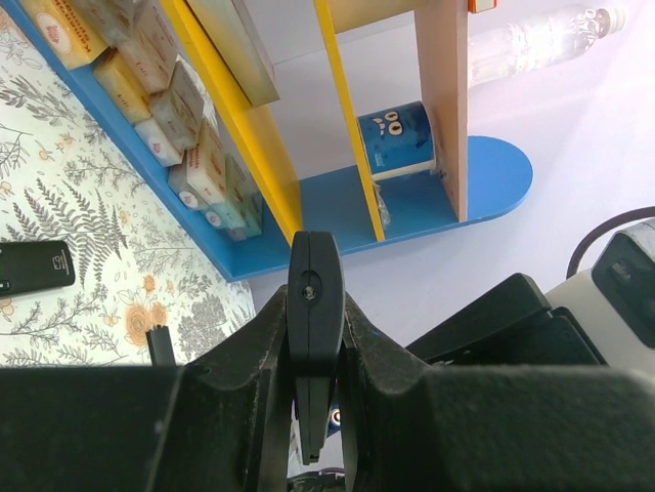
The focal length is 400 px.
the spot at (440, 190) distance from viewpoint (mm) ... 668
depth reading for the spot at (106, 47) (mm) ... 424
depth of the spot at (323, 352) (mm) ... 87
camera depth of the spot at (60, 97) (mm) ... 392
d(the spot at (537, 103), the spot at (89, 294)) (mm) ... 817
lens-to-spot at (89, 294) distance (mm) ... 368
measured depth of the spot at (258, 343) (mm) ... 91
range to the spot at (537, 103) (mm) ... 768
